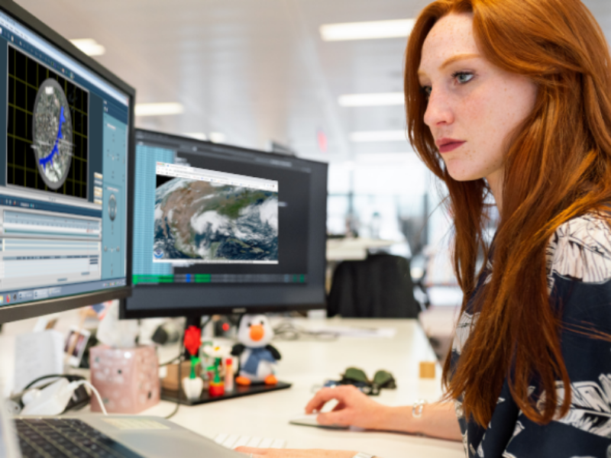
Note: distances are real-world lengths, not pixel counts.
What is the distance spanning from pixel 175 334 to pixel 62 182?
2.70 ft

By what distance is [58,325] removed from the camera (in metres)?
1.10

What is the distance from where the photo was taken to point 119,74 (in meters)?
4.66

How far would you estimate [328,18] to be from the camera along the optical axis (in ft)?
11.3

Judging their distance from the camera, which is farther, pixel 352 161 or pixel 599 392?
pixel 352 161

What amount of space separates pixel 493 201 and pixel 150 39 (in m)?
3.61

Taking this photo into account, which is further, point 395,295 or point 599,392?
point 395,295

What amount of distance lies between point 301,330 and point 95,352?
3.21 ft

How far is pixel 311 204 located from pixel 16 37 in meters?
0.74

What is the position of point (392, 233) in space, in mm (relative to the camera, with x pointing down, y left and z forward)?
(105, -1840, 10453)

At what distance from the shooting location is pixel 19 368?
910mm

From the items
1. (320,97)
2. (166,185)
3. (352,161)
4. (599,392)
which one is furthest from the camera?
(352,161)

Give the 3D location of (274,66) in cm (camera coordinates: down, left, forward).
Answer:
(-146, 28, 444)

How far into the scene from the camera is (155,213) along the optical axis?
96cm

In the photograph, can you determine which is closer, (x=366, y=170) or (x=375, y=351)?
(x=375, y=351)

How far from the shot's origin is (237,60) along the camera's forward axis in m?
4.29

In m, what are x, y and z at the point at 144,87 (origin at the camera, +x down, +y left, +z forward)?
(-1.43, 1.63, 4.98)

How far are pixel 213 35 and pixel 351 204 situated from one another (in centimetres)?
757

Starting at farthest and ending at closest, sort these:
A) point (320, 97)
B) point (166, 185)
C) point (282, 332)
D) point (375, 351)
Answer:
point (320, 97), point (282, 332), point (375, 351), point (166, 185)

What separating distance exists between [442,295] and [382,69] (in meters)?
5.68

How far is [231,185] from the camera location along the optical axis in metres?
1.04

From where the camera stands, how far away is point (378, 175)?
35.0ft

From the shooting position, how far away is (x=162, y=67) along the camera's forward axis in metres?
4.43
